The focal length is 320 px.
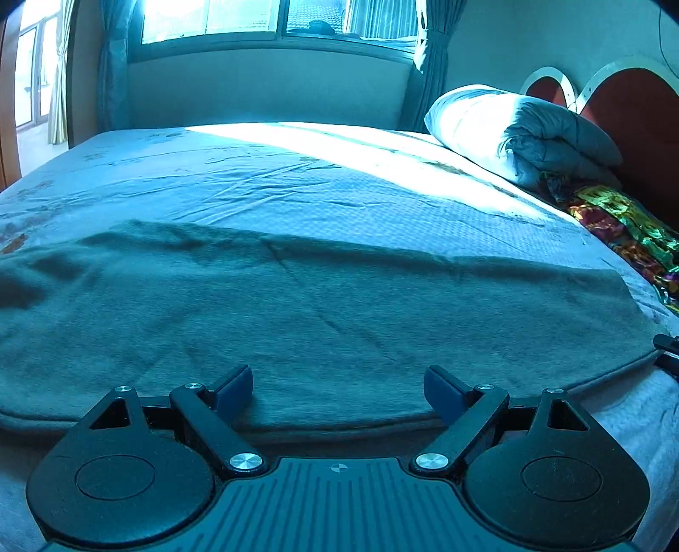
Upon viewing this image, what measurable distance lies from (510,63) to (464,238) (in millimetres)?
1622

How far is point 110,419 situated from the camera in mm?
74

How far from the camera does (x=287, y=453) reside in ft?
0.431

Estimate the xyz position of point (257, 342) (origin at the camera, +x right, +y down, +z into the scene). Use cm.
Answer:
(-5.0, 2.9, 19.0)

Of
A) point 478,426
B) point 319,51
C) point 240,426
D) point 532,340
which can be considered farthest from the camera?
point 319,51

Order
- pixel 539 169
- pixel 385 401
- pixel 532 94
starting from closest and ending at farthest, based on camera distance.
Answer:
pixel 385 401
pixel 539 169
pixel 532 94

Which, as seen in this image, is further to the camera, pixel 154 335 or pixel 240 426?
pixel 154 335

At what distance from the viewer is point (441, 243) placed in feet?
1.094

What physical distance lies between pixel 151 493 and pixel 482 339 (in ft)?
0.723

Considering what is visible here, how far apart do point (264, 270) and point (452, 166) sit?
631 mm

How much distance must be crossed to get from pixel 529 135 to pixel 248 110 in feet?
4.328

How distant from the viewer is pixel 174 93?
1.223 metres

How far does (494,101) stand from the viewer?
27.18 inches

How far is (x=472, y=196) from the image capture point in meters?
0.508

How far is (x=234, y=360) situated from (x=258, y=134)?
0.800 metres

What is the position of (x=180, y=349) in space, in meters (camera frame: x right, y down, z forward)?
(-0.096, 0.033, 0.173)

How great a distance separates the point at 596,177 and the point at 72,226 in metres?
1.201

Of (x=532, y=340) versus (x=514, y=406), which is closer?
(x=514, y=406)

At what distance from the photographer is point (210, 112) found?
1328 mm

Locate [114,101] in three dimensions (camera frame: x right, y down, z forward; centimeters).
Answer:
(-111.7, -96.1, 105.9)

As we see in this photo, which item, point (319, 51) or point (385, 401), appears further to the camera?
point (319, 51)

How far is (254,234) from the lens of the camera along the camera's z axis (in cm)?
27.0

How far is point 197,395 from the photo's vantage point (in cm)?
9.2
